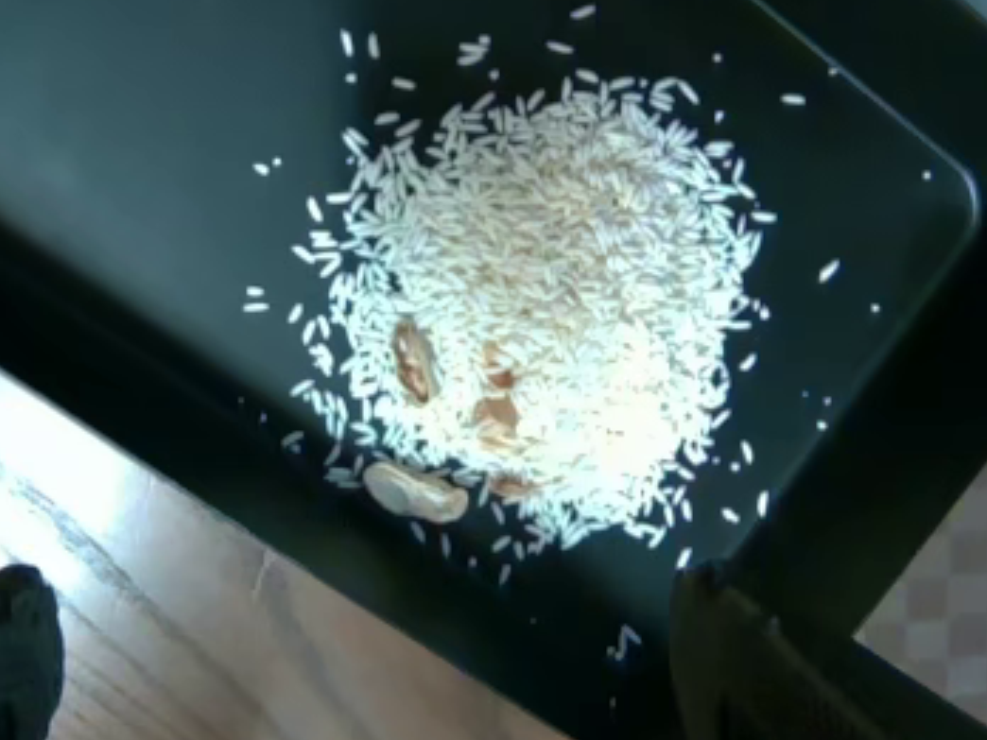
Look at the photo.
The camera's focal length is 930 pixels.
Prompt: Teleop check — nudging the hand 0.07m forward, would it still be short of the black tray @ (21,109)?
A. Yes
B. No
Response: A.

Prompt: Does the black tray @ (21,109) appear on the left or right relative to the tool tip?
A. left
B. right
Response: A.

